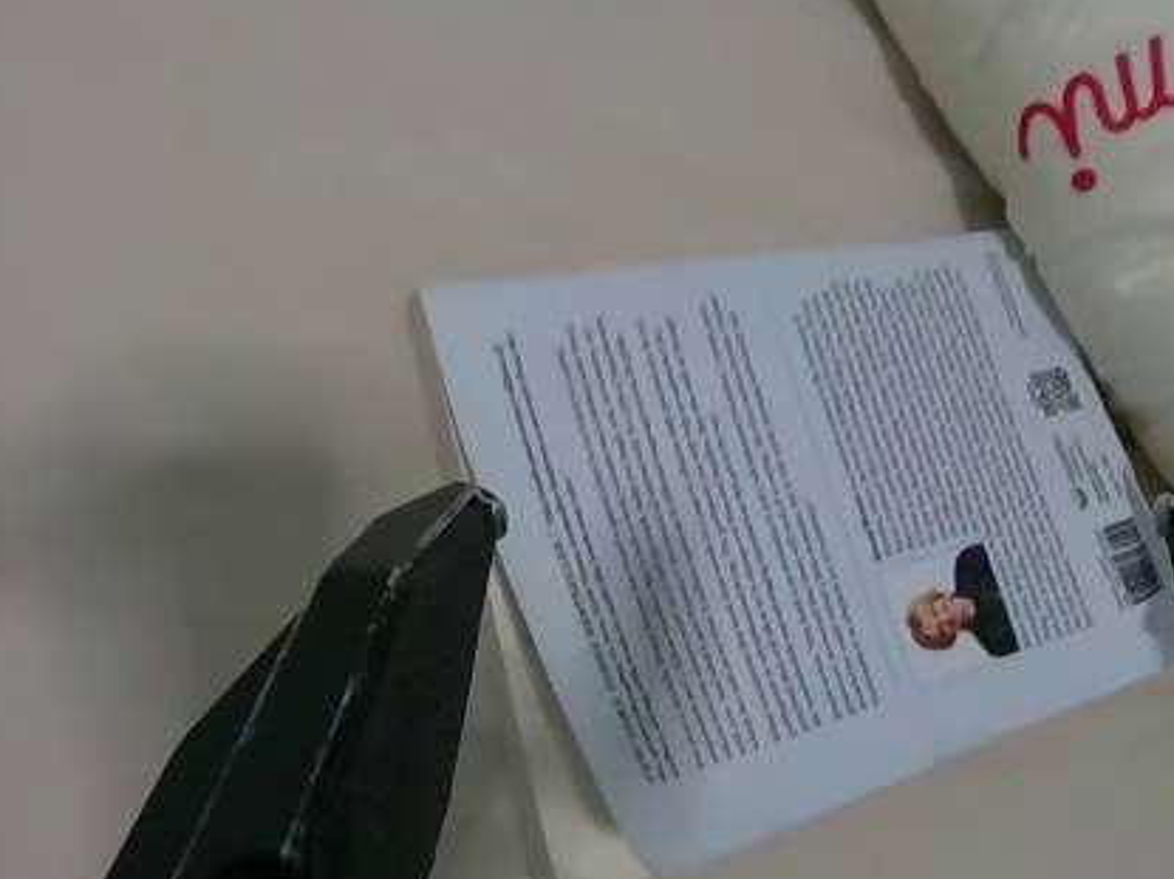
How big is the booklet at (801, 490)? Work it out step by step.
Real size ≈ 14.9 cm
Edge pixels: (705, 261), (920, 771)
Size in pixels = √((920 − 705)² + (771 − 261)²) = 553 px
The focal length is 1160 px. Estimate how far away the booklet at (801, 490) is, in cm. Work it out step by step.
Distance from the camera = focal length × real size ÷ size in pixels = 1160 × 14.9 ÷ 553 = 31.3 cm
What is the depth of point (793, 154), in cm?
34.3
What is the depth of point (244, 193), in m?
0.280
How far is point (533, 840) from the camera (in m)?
0.266
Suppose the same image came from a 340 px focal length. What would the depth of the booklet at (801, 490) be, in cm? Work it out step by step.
Distance from the camera = focal length × real size ÷ size in pixels = 340 × 14.9 ÷ 553 = 9.2 cm
